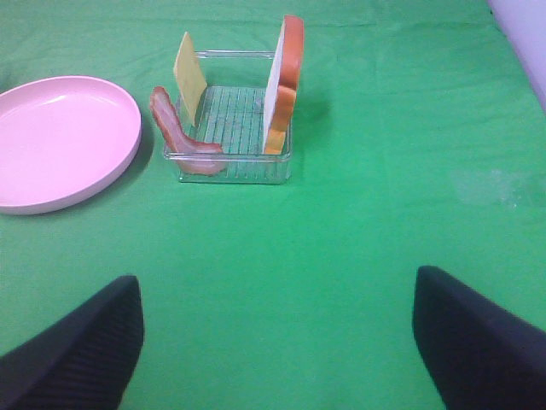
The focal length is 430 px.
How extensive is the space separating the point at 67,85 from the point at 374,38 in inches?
17.06

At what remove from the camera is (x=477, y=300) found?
0.318 feet

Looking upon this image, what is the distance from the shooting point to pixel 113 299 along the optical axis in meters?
0.100

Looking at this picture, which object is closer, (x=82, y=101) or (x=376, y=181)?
(x=376, y=181)

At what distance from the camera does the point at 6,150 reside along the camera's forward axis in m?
0.489

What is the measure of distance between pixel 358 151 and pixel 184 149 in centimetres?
19.7

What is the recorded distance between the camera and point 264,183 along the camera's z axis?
0.463 m

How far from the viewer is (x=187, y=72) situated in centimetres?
50.8

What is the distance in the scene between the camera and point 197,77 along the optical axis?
0.542 m

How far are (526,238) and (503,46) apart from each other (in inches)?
13.58

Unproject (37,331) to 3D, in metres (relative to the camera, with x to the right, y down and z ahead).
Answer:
(-0.198, 0.119, 0.361)

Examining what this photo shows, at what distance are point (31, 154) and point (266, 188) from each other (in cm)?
26.9

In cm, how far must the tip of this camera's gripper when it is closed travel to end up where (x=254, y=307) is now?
26.2

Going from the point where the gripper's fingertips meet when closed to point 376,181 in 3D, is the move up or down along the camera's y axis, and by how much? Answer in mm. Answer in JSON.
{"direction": "up", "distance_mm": 40}

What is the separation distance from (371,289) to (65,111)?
41.9cm

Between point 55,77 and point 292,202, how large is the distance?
1.137 ft

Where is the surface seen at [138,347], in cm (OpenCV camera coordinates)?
(-3.6, 4.2, 11.6)

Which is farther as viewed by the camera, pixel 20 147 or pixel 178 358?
pixel 20 147

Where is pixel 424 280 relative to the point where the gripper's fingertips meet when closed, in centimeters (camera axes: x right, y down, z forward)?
(3.9, -0.8, -0.8)

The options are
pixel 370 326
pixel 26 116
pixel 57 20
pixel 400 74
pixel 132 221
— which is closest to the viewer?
pixel 370 326

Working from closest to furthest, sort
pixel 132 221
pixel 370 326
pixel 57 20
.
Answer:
pixel 370 326
pixel 132 221
pixel 57 20

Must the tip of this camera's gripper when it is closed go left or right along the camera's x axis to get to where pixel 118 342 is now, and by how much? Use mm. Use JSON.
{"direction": "left", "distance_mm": 37}

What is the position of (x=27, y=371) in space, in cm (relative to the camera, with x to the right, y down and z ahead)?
(-4.1, 3.1, 7.2)

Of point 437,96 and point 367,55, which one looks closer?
point 437,96

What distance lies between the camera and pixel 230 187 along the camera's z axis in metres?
0.461

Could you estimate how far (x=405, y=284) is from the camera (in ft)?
1.262

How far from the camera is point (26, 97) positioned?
1.764 feet
